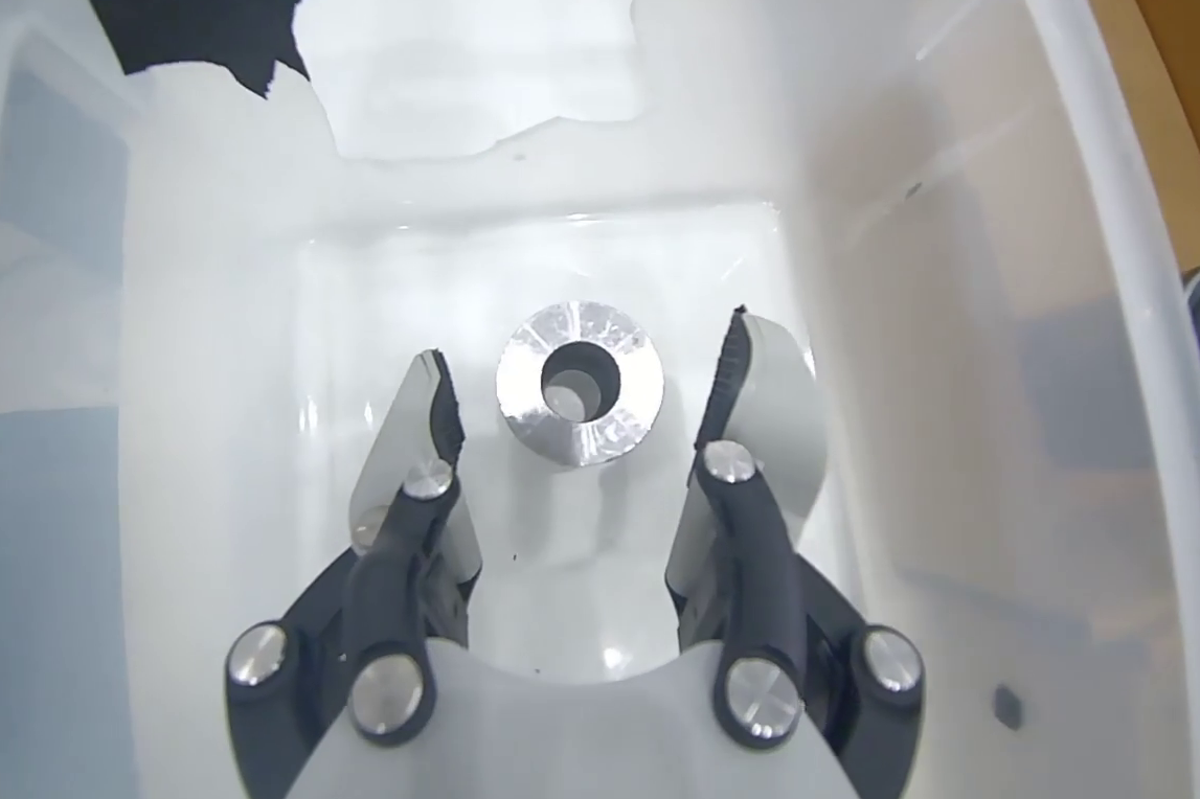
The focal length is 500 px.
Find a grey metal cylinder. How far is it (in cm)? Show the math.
Location: (579, 372)
Opposite edges: (497, 384), (663, 384)
Size in the image = 663 - 497 = 166 px
True size ≈ 3.8 cm
Distance = focal length * true size / size in the image = 500 * 3.8 / 166 = 11.4 cm
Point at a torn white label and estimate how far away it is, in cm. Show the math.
Location: (421, 66)
Opposite edges: (308, 70), (635, 50)
Size in the image = sqrt((635 - 308)^2 + (70 - 50)^2) = 328 px
True size ≈ 6.9 cm
Distance = focal length * true size / size in the image = 500 * 6.9 / 328 = 10.5 cm
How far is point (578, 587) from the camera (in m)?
0.153
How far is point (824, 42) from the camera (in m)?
0.111
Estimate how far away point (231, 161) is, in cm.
13.0
